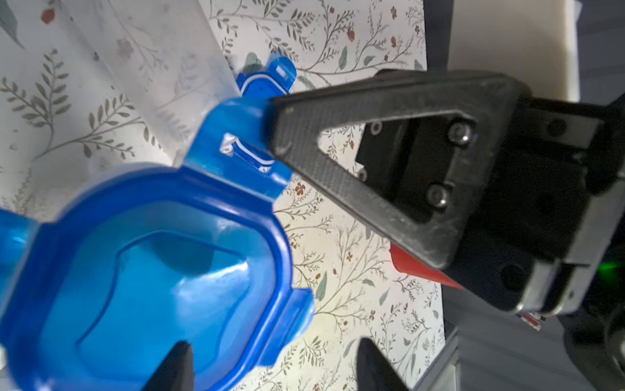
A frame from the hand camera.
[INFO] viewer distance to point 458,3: 132 mm
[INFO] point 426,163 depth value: 118 mm
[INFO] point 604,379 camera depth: 170 mm
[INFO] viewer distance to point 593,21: 490 mm
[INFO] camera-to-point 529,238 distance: 114 mm
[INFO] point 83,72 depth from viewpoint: 201 mm
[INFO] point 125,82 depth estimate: 221 mm
